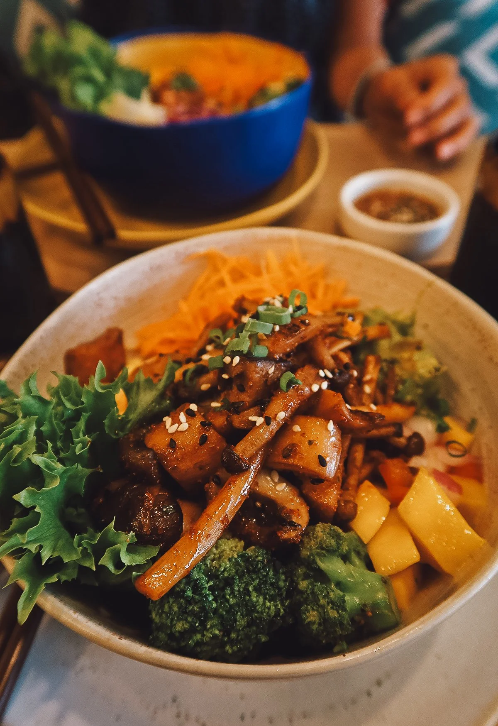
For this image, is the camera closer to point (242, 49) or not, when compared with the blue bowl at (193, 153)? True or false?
False
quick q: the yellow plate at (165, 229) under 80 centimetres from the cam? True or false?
True
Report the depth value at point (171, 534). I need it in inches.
10 inches
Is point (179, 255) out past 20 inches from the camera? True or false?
False
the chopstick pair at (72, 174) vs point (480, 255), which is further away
The chopstick pair at (72, 174)
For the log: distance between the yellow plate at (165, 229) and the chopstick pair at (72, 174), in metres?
0.08 metres
